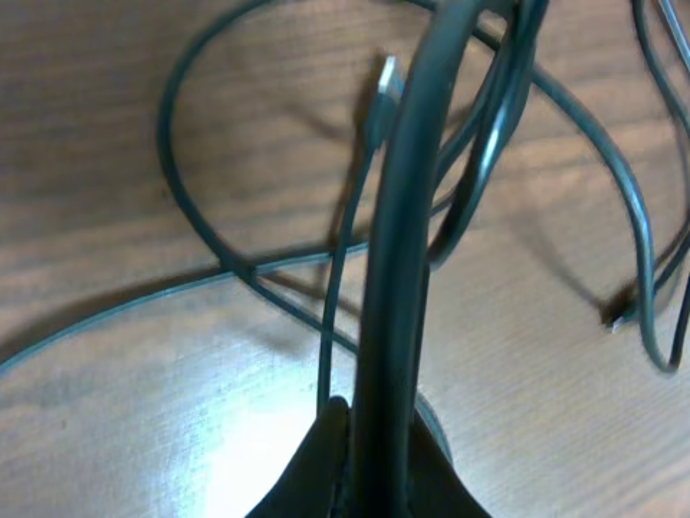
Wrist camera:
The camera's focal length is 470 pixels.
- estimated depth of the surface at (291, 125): 7.3 inches
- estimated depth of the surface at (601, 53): 8.9 inches
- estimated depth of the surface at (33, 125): 6.3 inches
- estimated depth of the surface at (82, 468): 6.5 inches
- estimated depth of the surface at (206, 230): 6.9 inches
